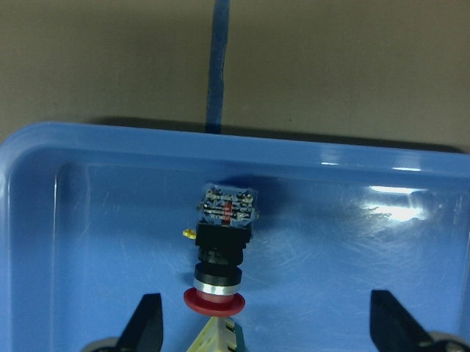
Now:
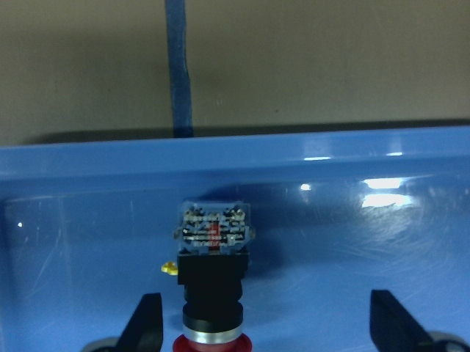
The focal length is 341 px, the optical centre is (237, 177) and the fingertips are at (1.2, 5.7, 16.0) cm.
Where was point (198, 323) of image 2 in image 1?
[206, 277]
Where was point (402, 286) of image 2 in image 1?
[374, 276]
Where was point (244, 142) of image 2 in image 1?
[260, 143]
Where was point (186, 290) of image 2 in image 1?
[200, 251]
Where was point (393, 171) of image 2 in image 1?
[380, 181]
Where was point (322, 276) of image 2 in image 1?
[309, 259]
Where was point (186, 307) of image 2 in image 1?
[198, 265]
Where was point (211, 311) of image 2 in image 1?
[217, 269]
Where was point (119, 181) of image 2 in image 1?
[158, 161]
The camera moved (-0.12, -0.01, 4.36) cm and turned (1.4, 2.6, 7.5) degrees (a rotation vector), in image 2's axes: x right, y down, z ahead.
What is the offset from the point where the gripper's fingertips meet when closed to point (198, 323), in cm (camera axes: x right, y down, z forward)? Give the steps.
In image 1: (206, 277)
Lens distortion: small
Without the rotation = (206, 277) rotated by (-1.4, -2.6, -7.5) degrees = (204, 291)
Parallax in y = 291 − 323 = -32 px
Pixels from centre = 291 − 177 = 114 px
Depth = (focal length × move down − pixels from centre × move ahead) ÷ parallax = (341 × (-0.01) − 114 × 4.36) ÷ (-32) = (-3.41 − 497.04) ÷ (-32) = -500.45 ÷ (-32) = 15.6 cm
Right of the camera = (x − centre x) × depth ÷ focal length = (198 − 237) × 15.6 ÷ 341 = -1.8 cm
Down from the camera = (y − centre y) × depth ÷ focal length = (323 − 177) × 15.6 ÷ 341 = 6.7 cm
From the fingertips = (right, down, depth) − fingertips = (-1.8, 6.7, 15.6) − (1.2, 5.7, 16.0) = (-3.0, 1.0, -0.4) cm
Between the fingers? maybe
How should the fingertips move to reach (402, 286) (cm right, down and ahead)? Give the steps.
In image 1: (374, 276)
Lens distortion: small
Without the rotation = (374, 276) rotated by (-1.4, -2.6, -7.5) degrees = (369, 266)
Parallax in x = 369 − 402 = -33 px
Pixels from centre = 369 − 237 = 132 px
Depth = (focal length × move right − pixels from centre × move ahead) ÷ parallax = (341 × (-0.12) − 132 × 4.36) ÷ (-33) = (-40.92 − 575.52) ÷ (-33) = -616.44 ÷ (-33) = 18.7 cm
Right of the camera = (x − centre x) × depth ÷ focal length = (402 − 237) × 18.7 ÷ 341 = 9.0 cm
Down from the camera = (y − centre y) × depth ÷ focal length = (286 − 177) × 18.7 ÷ 341 = 6.0 cm
From the fingertips = (right, down, depth) − fingertips = (9.0, 6.0, 18.7) − (1.2, 5.7, 16.0) = (7.8, 0.3, 2.7) cm
Between the fingers? no
